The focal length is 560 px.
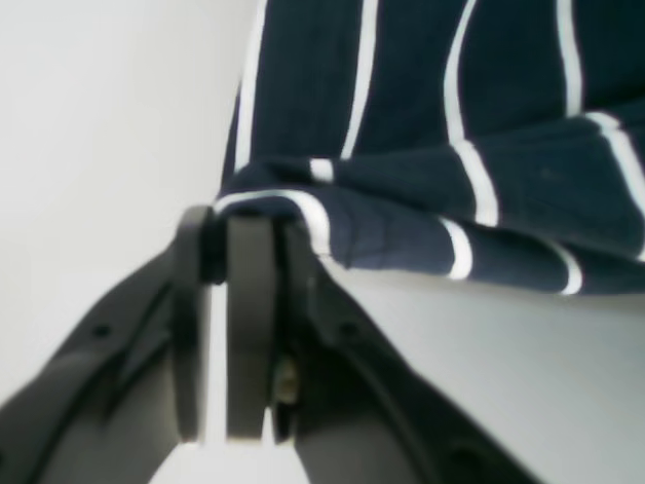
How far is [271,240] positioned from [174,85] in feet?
0.408

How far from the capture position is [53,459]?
58 mm

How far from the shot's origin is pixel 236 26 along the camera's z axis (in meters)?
0.195

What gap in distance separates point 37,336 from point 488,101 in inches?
7.50

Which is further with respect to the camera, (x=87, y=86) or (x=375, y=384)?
(x=87, y=86)

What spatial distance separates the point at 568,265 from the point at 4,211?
209 mm

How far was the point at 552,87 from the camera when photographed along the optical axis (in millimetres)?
167

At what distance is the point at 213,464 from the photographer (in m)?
0.209

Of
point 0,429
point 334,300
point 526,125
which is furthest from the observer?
point 526,125

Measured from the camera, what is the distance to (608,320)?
184 mm

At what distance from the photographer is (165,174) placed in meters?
0.204

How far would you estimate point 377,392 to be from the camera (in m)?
0.073

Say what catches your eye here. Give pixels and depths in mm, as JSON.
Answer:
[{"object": "striped T-shirt", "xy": [543, 104], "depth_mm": 167}]

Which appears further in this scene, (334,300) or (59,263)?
(59,263)

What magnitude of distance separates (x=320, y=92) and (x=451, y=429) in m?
0.120

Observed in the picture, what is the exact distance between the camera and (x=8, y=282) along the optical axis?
0.221m

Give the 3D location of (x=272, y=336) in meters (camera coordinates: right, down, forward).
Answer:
(-0.009, 0.016, 0.092)

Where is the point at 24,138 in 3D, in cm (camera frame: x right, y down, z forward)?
(-12.2, -4.3, 21.6)
